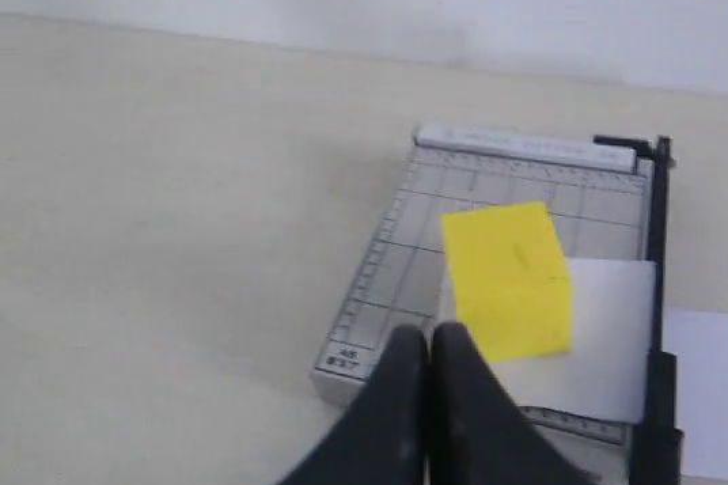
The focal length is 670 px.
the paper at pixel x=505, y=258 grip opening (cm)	5.8
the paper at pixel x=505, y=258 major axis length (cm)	8.4
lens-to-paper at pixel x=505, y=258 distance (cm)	35.4
